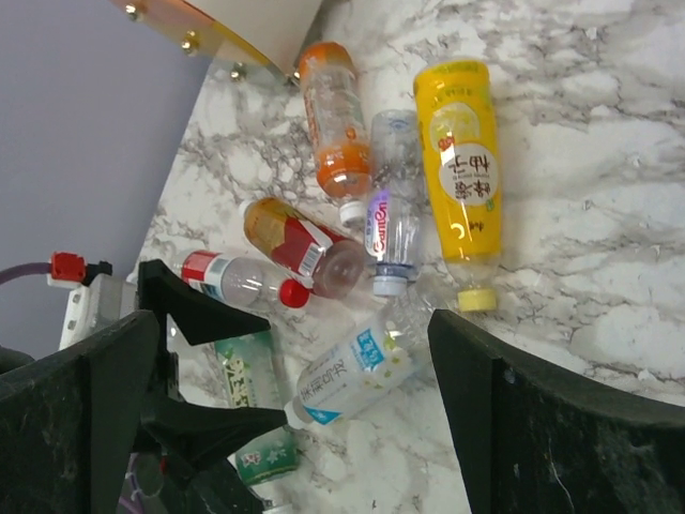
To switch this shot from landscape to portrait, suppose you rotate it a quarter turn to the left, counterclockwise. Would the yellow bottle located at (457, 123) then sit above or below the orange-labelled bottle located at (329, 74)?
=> above
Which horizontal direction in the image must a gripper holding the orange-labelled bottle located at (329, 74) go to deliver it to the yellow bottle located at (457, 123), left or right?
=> right
